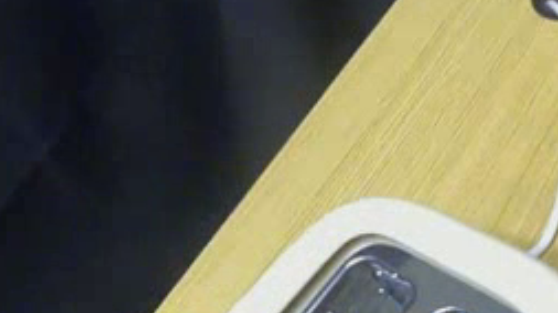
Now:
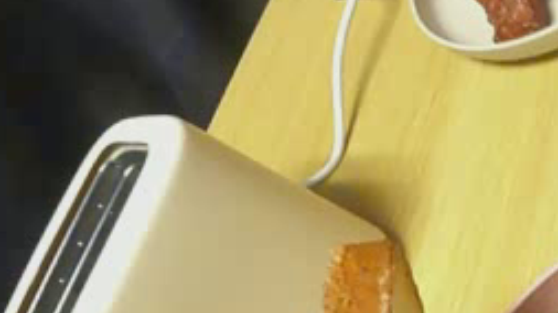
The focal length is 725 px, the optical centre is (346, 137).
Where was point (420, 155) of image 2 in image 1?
out of view
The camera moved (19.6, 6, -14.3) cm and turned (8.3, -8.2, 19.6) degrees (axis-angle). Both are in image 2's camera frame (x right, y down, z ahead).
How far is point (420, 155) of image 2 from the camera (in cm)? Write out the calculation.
Match in image 1: out of view, so can't triangulate
Depth by eye ≈ 44.6 cm
